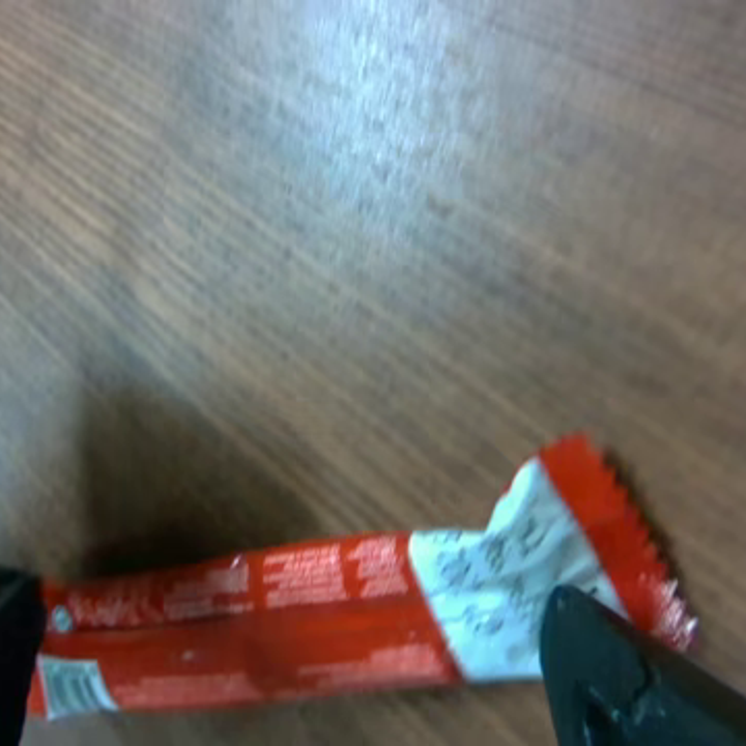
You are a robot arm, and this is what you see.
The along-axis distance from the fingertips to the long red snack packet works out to 0.6 inches.
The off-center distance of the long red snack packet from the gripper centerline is 0.5 inches to the right.
